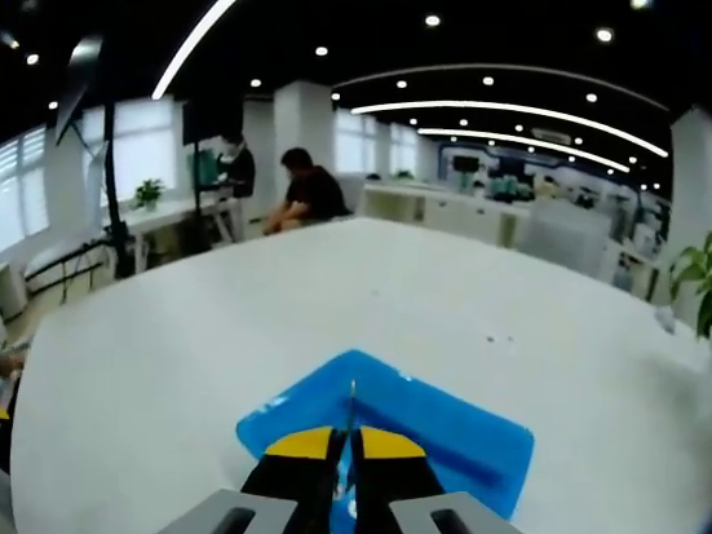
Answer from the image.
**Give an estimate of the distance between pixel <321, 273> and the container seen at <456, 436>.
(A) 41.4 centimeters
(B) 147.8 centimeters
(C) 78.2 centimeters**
A

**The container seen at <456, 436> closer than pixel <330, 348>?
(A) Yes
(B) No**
A

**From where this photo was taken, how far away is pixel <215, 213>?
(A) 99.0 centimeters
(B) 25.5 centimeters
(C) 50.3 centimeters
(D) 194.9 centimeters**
D

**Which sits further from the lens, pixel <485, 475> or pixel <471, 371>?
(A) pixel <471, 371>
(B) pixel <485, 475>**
A

